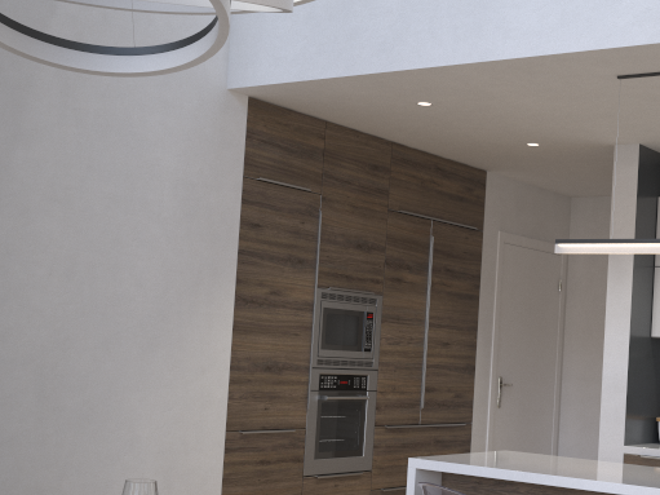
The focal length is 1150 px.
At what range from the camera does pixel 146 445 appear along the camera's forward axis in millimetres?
5241

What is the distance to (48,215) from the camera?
4853 mm

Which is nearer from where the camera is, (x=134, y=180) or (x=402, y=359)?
(x=134, y=180)

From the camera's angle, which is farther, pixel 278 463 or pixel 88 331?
pixel 278 463

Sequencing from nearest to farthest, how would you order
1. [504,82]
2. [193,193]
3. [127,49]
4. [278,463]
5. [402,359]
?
[127,49], [504,82], [193,193], [278,463], [402,359]

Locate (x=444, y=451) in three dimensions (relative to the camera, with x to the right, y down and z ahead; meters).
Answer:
(0.72, 1.28, 7.09)

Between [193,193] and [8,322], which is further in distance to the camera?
[193,193]

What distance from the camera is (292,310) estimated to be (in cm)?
600

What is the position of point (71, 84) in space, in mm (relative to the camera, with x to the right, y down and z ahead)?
(-1066, -674, 4951)

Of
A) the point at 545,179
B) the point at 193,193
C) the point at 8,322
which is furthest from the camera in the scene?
the point at 545,179

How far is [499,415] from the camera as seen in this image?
7595 mm

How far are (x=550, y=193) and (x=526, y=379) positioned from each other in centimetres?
136

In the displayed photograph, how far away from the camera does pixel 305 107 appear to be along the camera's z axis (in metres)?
5.94

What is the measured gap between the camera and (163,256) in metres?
5.33

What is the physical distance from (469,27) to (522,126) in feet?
4.19

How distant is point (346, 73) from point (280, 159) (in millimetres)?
893

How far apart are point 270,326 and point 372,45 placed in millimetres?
1580

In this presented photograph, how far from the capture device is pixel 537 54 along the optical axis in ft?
14.9

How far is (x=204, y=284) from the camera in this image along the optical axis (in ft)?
18.1

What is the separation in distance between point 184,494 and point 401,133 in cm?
232

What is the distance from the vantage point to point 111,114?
511 centimetres

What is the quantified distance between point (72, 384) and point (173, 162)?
44.3 inches

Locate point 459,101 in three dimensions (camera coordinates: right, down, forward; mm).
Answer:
(620, -699, 5491)
